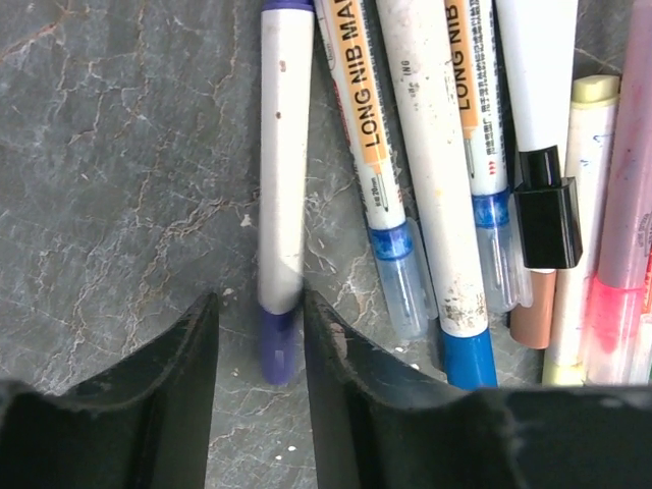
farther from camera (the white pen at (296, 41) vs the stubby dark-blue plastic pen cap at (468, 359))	stubby dark-blue plastic pen cap
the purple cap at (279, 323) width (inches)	0.5
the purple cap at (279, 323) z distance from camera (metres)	0.148
